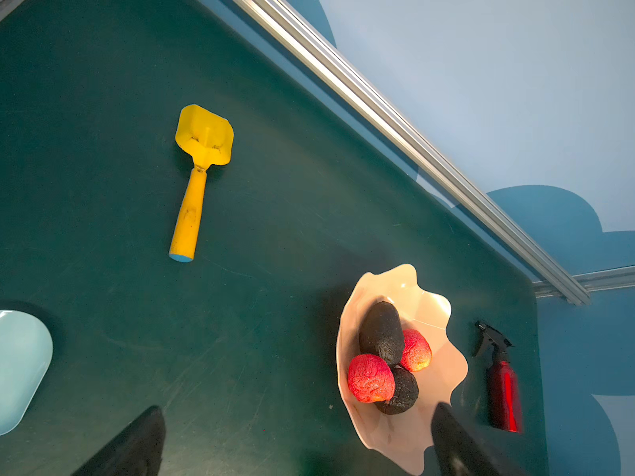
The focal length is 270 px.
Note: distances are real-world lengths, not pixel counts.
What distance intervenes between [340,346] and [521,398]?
1.807 feet

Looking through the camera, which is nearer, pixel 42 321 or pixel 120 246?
pixel 42 321

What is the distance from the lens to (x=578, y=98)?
0.416 m

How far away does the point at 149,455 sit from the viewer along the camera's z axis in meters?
0.076

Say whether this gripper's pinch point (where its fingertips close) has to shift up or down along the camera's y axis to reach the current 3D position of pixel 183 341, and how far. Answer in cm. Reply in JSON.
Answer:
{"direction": "down", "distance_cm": 4.9}

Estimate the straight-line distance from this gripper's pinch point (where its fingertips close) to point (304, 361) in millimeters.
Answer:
270

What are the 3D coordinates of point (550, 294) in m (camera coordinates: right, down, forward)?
(0.641, 0.147, 0.774)

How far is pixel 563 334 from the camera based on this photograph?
723mm

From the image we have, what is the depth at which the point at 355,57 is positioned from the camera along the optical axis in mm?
441

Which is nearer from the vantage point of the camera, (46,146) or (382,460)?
(46,146)

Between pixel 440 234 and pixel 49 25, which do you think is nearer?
pixel 49 25

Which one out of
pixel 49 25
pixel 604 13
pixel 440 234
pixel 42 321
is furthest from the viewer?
pixel 440 234

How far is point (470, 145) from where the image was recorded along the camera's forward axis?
0.511m

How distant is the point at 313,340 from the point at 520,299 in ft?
2.078

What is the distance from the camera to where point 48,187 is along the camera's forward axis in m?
0.245

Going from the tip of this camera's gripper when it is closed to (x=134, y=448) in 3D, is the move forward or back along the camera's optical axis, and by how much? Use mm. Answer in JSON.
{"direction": "back", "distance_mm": 22}

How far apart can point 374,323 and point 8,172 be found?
42.8cm

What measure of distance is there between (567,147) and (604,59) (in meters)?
0.133

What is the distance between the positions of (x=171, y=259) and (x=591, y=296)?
96.2 centimetres

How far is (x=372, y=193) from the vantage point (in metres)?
0.504

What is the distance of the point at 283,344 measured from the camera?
0.333 meters

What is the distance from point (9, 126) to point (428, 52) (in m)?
0.509

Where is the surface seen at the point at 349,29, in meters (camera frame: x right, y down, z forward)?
(0.045, -0.286, 0.413)

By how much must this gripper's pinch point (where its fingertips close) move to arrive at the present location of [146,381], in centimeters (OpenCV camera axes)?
(-16.2, 7.7, 15.5)

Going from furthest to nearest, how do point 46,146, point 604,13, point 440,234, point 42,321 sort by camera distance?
1. point 440,234
2. point 604,13
3. point 46,146
4. point 42,321

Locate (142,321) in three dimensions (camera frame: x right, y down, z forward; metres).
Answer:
(-0.180, 0.080, 0.258)

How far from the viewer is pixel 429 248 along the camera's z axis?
0.557 metres
